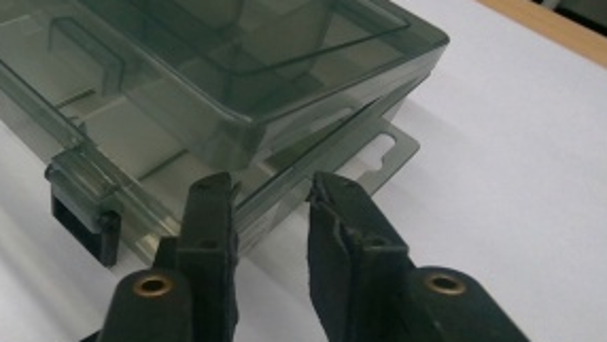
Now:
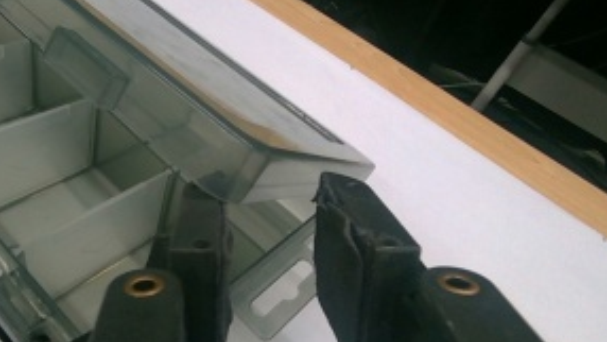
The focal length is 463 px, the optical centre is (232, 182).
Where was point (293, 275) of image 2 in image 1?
[378, 145]
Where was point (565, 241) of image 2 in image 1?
out of view
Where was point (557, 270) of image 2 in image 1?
out of view
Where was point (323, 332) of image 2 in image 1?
[404, 221]
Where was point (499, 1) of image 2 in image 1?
out of view
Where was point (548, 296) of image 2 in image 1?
out of view
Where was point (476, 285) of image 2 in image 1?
on the gripper
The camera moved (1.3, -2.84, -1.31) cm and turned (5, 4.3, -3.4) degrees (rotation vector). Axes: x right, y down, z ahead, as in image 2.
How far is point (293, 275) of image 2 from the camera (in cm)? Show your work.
In image 1: (378, 145)
Lens distortion: small
With the camera's turn undone = (378, 145) rotated by (-5, -4.3, 3.4) degrees = (341, 193)
Parallax in y = 193 - 275 = -82 px
Pixels from centre = 193 - 182 = 11 px
Depth = (focal length * move down - pixels from centre * move ahead) / parallax = (463 * (-2.84) - 11 * (-1.31)) / (-82) = (-1314.92 - (-14.41)) / (-82) = -1300.51 / (-82) = 15.9 cm
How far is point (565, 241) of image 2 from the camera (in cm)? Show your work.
In image 1: out of view, so can't triangulate
Depth by eye ≈ 28.1 cm
